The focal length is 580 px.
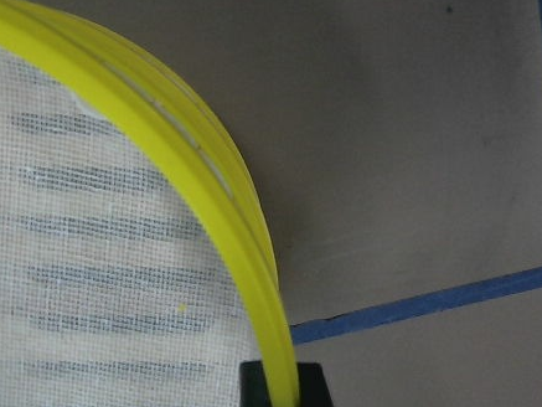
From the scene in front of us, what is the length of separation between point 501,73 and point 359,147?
6.8 cm

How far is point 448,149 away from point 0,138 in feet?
0.602

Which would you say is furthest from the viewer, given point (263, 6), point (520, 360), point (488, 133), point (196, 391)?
point (520, 360)

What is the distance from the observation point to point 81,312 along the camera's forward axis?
170mm

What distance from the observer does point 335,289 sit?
0.267 metres

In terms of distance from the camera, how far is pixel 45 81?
0.482 feet

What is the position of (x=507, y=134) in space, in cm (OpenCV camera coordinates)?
(10.3, -3.0, 25.8)

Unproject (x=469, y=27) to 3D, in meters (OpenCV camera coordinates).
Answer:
(0.083, -0.074, 0.247)

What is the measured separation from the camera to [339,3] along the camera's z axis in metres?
0.239

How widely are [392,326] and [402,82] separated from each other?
4.39 inches

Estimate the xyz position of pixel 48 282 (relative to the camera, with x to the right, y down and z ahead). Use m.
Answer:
(-0.066, 0.023, 0.168)

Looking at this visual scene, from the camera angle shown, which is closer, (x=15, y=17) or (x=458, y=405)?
(x=15, y=17)

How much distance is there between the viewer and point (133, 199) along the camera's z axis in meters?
0.160

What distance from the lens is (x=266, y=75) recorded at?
24.3cm

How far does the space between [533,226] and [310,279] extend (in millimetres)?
104

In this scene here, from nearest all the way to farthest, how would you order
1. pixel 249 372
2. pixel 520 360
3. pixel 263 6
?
1. pixel 249 372
2. pixel 263 6
3. pixel 520 360

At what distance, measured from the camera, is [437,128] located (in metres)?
0.255

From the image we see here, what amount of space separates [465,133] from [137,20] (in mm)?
149

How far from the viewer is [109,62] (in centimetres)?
11.8

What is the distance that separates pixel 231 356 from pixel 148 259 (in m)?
0.037

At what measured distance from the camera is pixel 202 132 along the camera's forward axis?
140 mm

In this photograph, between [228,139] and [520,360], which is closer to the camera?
[228,139]

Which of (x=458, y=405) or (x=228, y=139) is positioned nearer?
(x=228, y=139)
